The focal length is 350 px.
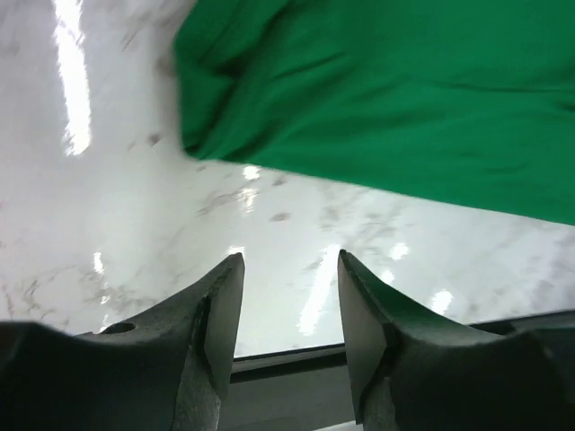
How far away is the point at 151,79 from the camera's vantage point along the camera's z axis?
15.5 centimetres

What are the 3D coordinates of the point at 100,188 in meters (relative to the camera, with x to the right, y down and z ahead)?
(-0.096, -0.015, 0.175)

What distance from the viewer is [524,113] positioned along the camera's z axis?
0.745ft

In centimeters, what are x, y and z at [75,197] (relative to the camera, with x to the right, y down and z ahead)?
(-10.8, -1.0, 17.3)

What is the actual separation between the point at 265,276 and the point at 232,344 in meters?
0.12

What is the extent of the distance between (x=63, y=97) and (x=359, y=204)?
172 millimetres

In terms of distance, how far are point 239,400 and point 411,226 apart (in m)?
0.22

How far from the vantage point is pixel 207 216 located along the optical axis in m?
0.20

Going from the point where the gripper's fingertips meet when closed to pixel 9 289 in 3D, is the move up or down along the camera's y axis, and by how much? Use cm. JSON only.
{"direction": "down", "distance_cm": 2.1}

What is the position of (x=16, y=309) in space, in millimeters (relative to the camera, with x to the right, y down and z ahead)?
(-157, 53, 198)

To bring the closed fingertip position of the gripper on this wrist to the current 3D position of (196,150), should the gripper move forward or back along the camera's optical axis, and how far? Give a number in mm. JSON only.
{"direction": "forward", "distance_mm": 25}

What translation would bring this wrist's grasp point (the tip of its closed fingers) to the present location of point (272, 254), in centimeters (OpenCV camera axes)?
(-1.2, 0.6, 8.7)

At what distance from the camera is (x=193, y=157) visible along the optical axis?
17.9 cm

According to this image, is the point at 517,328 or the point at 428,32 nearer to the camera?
the point at 428,32

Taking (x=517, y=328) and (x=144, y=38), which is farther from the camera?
(x=517, y=328)

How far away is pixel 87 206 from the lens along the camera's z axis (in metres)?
0.18

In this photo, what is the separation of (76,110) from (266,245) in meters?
0.13

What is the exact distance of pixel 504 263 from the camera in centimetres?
33.7

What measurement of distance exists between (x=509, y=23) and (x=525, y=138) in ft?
0.28

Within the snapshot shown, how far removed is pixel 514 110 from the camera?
22.3 centimetres

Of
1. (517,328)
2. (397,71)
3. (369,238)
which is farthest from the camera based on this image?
(517,328)

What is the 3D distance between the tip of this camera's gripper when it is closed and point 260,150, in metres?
0.06

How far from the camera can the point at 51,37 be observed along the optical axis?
13.6 cm

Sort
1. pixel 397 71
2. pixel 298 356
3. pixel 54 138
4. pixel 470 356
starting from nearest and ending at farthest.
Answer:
pixel 470 356, pixel 54 138, pixel 397 71, pixel 298 356

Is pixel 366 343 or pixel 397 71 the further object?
pixel 397 71

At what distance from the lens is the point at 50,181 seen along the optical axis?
6.53 inches

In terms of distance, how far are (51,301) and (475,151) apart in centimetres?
28.0
